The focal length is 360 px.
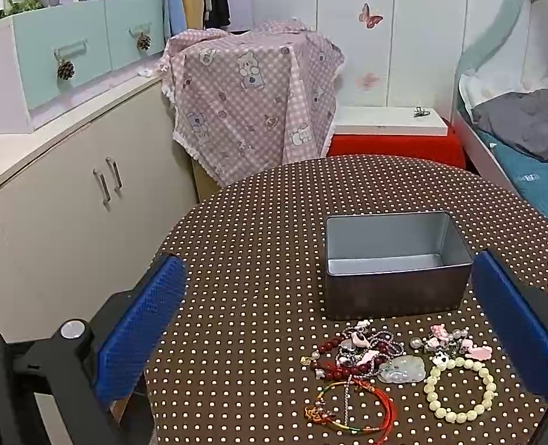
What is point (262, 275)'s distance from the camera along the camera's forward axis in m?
0.419

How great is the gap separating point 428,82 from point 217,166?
119.3 cm

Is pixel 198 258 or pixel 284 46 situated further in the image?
pixel 284 46

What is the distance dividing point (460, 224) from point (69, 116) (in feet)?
2.994

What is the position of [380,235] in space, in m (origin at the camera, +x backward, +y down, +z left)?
(-0.394, 0.016, -0.120)

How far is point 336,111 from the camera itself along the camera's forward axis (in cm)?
173.8

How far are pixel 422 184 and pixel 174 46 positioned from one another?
1014mm

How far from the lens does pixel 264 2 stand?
1560mm

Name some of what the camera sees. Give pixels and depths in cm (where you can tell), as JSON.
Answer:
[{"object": "tin box", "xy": [394, 265]}, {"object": "round table", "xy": [241, 259], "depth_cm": 44.2}]

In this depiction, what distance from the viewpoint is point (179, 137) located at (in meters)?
1.235

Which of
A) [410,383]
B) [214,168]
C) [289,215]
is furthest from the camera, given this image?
[214,168]

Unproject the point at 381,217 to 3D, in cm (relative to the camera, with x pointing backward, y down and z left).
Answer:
(-38.0, -0.3, -11.7)

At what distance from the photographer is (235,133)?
123.6cm

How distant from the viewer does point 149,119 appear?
1080 millimetres

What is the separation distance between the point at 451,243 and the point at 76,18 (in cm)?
101.7

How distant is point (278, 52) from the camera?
105.4cm

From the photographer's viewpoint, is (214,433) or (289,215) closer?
(214,433)

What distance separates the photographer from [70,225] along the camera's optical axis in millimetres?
770
